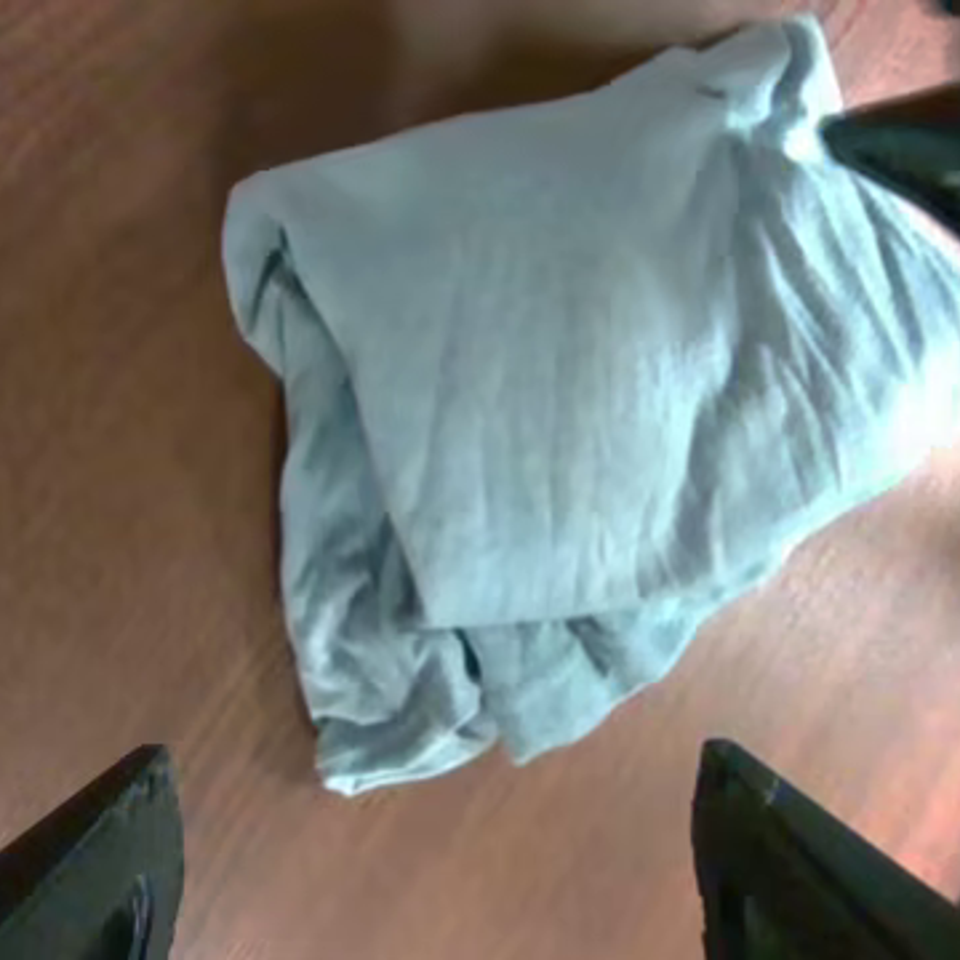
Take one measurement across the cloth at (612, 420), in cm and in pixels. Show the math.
Real span ≈ 17.7 cm
Opposite edges: (519, 109), (682, 650)
Span in the image = √((682 − 519)² + (650 − 109)²) = 565 px
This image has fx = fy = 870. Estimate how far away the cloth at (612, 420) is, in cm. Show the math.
Distance = focal length × real span / span in the image = 870 × 17.7 / 565 = 27.3 cm
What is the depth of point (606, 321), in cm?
25.3
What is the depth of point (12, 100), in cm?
21.3
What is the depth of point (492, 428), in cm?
24.4
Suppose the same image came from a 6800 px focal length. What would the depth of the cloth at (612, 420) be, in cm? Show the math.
Distance = focal length × real span / span in the image = 6800 × 17.7 / 565 = 213.0 cm
